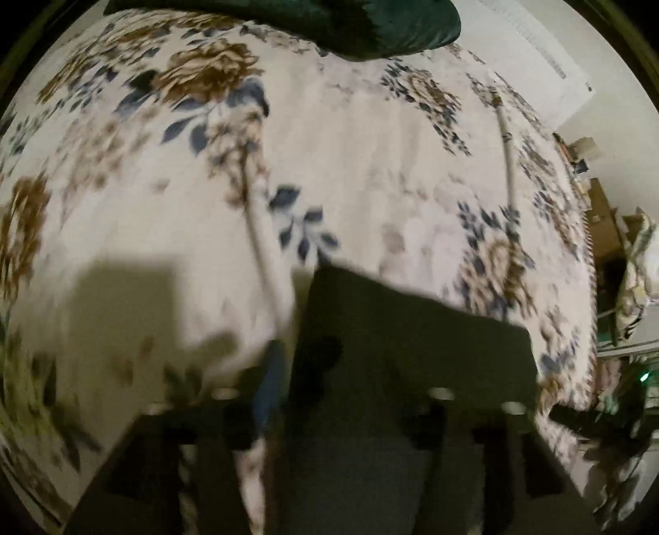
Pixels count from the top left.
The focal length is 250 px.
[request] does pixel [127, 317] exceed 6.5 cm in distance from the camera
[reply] yes
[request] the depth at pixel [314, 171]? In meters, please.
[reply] 0.205 m
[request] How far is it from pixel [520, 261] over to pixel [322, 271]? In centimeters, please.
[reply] 28.9 cm
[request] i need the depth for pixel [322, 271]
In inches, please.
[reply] 7.3 in
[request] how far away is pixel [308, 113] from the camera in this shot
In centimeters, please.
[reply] 21.9 cm
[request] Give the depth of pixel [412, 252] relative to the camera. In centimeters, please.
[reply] 22.0 cm
